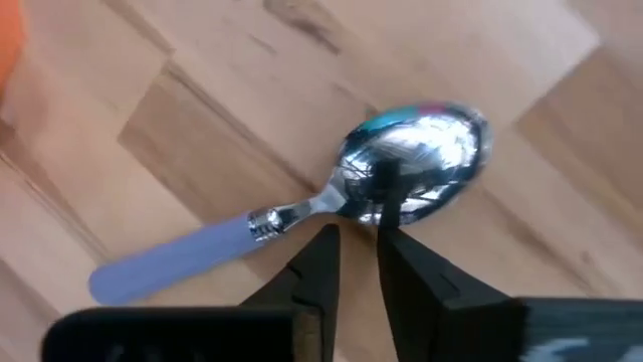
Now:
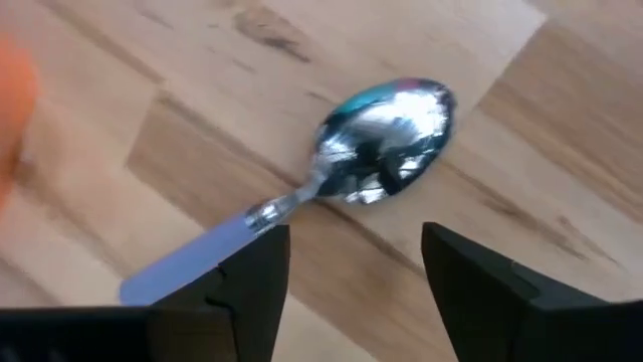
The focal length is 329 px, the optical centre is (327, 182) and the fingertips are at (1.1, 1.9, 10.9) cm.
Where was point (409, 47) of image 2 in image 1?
[449, 51]
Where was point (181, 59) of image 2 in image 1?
[195, 30]
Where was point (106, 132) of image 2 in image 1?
[100, 99]
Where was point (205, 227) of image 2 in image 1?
[202, 222]
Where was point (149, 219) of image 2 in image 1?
[138, 203]
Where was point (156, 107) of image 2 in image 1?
[161, 80]
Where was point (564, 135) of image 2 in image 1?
[599, 167]
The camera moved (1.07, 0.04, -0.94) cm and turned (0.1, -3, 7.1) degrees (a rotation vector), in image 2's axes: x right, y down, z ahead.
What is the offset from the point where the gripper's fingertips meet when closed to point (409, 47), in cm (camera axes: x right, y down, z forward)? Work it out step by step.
In image 1: (449, 51)
Lens distortion: small
Corrected for the turn = (449, 51) rotated by (-0.1, 3, -7.1) degrees = (451, 34)
Shift in x = 451 - 409 = 42 px
Pixels from centre = 451 - 327 = 124 px
Depth = (focal length · move right - pixels from centre · move ahead) / shift = (329 · 1.07 - 124 · (-0.94)) / 42 = (352.03 - (-116.56)) / 42 = 468.59 / 42 = 11.2 cm
Right of the camera = (x - centre x) · depth / focal length = (409 - 327) · 11.2 / 329 = 2.8 cm
Down from the camera = (y - centre y) · depth / focal length = (47 - 182) · 11.2 / 329 = -4.6 cm
From the fingertips = (right, down, depth) - fingertips = (2.8, -4.6, 11.2) - (1.1, 1.9, 10.9) = (1.7, -6.5, 0.3) cm
Between the fingers? no
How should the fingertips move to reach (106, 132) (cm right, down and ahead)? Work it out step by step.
In image 1: (100, 99)
Lens distortion: small
Corrected for the turn = (100, 99) rotated by (-0.1, 3, -7.1) degrees = (117, 129)
Shift in x = 117 - 106 = 11 px
Pixels from centre = 117 - 327 = -210 px
Depth = (focal length · move right - pixels from centre · move ahead) / shift = (329 · 1.07 - (-210) · (-0.94)) / 11 = (352.03 - 197.4) / 11 = 154.63 / 11 = 14.1 cm
Right of the camera = (x - centre x) · depth / focal length = (106 - 327) · 14.1 / 329 = -9.5 cm
Down from the camera = (y - centre y) · depth / focal length = (132 - 182) · 14.1 / 329 = -2.1 cm
From the fingertips = (right, down, depth) - fingertips = (-9.5, -2.1, 14.1) - (1.1, 1.9, 10.9) = (-10.6, -4.0, 3.2) cm
Between the fingers? no
